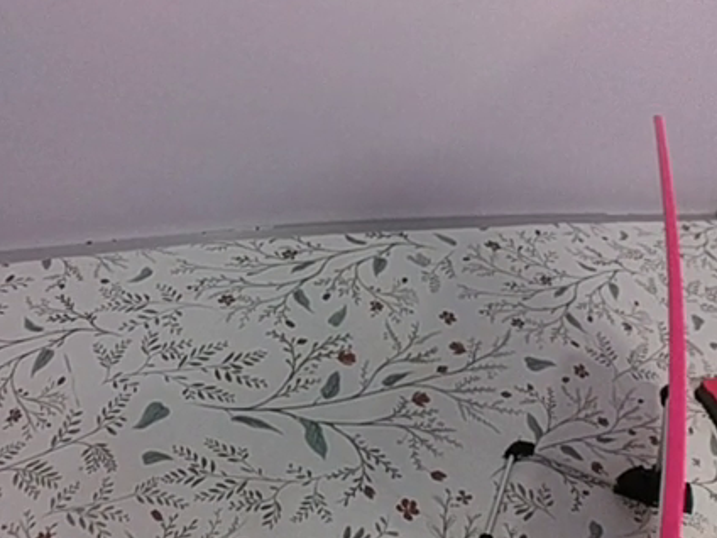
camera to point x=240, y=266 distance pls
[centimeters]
57.1 cm

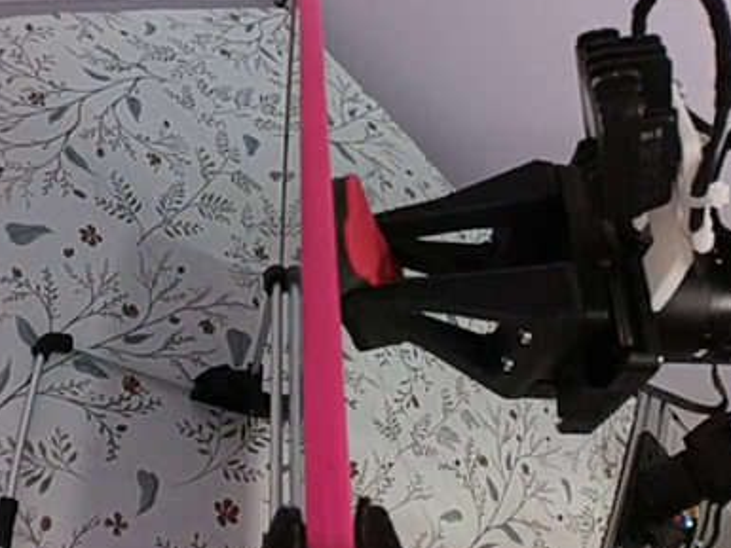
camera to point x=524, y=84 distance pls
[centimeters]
77.1 cm

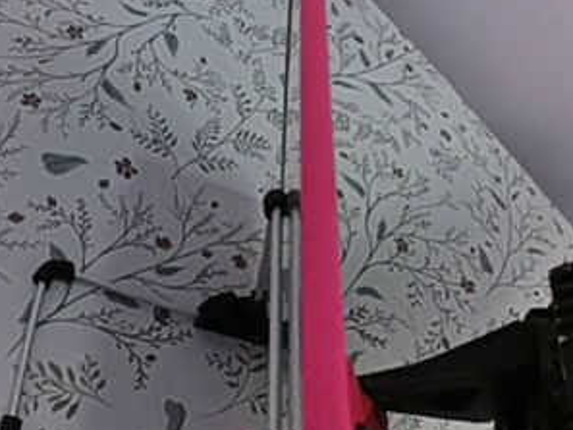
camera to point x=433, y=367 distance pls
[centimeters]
24.5 cm

